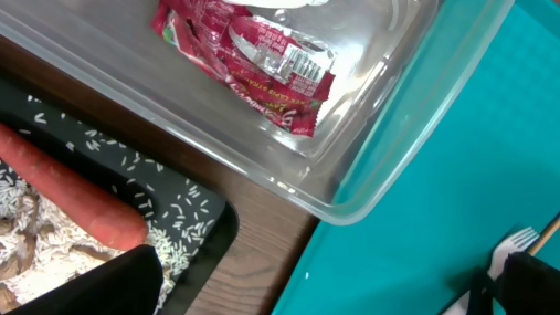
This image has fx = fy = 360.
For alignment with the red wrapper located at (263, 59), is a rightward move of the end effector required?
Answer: nope
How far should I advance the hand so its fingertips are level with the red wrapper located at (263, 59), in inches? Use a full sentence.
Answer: The forward distance from the fingertips along the approach axis to the red wrapper located at (263, 59) is 7.3 in.
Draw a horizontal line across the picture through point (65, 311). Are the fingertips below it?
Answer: Nope.
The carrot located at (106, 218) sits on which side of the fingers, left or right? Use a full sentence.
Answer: Compared with the jaws, the carrot located at (106, 218) is off to the left.
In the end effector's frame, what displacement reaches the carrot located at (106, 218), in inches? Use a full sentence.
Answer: The hand-frame displacement from the fingertips to the carrot located at (106, 218) is 6.1 in to the left, 3.3 in down and 4.9 in forward.
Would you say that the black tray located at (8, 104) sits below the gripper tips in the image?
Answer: Nope.
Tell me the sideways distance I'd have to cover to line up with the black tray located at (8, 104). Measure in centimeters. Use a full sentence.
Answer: I need to move sideways to line up with the black tray located at (8, 104), and the move is 21.5 cm to the left.
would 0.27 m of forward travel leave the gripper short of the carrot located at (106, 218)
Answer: nope
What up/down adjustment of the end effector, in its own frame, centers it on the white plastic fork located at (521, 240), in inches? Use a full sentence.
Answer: The up/down move of the end effector in its own frame that lines it up with the white plastic fork located at (521, 240) is 7.3 in down.
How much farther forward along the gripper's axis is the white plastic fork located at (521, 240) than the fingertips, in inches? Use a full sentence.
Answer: The forward distance from the fingertips along the approach axis to the white plastic fork located at (521, 240) is 8.4 in.
